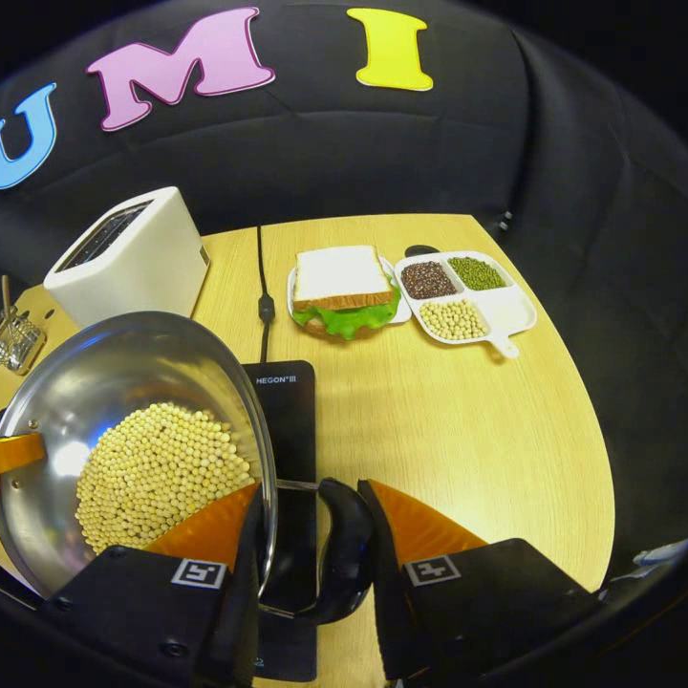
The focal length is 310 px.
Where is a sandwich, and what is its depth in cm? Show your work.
Pixel: (345, 292)
Opposite edges: (293, 292), (398, 292)
Span in pixels = 398 − 293 = 105 px
Physical span ≈ 10.6 cm
Depth = focal length × physical span ÷ span in pixels = 310 × 10.6 ÷ 105 = 31.3 cm
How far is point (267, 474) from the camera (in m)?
0.12
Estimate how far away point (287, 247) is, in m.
0.46
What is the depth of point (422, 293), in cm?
33.4
